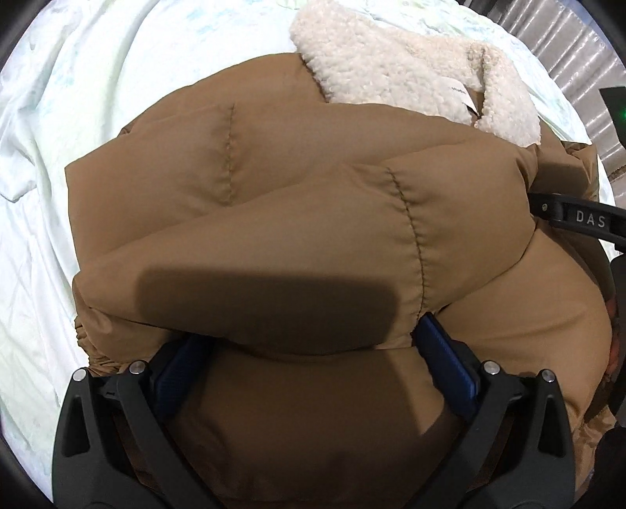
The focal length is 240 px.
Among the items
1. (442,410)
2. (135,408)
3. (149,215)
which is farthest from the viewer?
(149,215)

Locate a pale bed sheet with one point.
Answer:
(43, 196)

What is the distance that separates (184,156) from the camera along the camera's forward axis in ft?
0.312

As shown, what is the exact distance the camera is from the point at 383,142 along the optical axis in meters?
0.095

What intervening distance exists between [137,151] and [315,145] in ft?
0.308

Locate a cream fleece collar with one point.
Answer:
[395, 78]

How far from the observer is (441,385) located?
0.073m

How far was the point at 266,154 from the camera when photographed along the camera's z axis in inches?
3.82

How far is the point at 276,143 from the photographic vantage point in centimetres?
9.6

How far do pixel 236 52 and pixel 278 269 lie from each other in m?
0.278

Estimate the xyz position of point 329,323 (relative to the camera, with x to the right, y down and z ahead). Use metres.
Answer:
(0.007, 0.026, 0.085)

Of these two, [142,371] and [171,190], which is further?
[171,190]

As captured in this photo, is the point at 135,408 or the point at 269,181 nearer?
the point at 135,408

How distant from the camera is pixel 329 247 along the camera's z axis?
75 millimetres

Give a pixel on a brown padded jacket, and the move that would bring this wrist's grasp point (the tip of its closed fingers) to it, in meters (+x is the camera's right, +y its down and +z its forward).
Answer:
(297,219), offset (-0.004, -0.045, -0.055)

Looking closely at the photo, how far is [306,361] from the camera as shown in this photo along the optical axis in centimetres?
9.7

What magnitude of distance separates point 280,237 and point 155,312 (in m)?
0.054

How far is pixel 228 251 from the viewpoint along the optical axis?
72mm

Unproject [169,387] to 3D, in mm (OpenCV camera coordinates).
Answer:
(-50, 48, 64)

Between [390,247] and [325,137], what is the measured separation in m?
0.055
